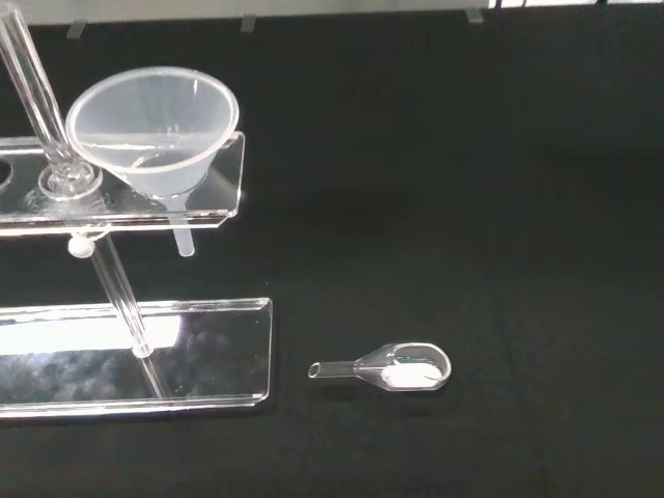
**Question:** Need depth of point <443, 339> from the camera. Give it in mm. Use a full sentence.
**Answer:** In camera coordinates, point <443, 339> has a depth of 505 mm.

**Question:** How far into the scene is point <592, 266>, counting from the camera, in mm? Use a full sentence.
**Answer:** The z-distance from the camera to point <592, 266> is 557 mm.

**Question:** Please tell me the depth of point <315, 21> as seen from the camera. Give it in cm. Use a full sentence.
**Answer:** From the viewpoint of this photo, point <315, 21> is 86.2 cm away.

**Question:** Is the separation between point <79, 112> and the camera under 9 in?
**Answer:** nope

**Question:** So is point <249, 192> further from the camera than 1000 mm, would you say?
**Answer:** nope

